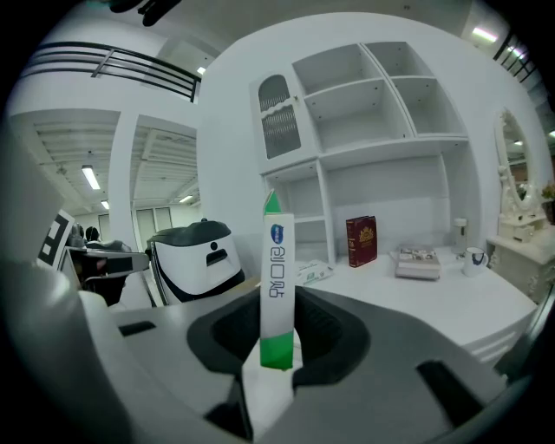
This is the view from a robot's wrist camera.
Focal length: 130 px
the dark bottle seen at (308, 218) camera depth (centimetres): not found
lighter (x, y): not in the image
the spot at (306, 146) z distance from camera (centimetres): 51.5
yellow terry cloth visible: 0
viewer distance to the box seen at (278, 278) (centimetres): 9.4
